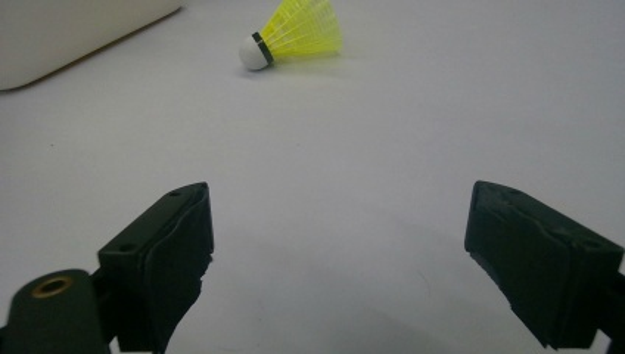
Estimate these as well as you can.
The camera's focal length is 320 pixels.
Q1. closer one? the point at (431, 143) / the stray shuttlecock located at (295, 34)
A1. I'd say the point at (431, 143).

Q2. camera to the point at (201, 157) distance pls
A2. It's roughly 20.3 centimetres from the lens.

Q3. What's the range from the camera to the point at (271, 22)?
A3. It's about 26.1 centimetres away.

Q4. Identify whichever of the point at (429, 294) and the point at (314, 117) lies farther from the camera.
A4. the point at (314, 117)

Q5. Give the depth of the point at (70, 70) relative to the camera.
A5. Looks like 31.2 centimetres.

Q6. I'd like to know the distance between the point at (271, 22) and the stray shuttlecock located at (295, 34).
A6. 2.3 centimetres

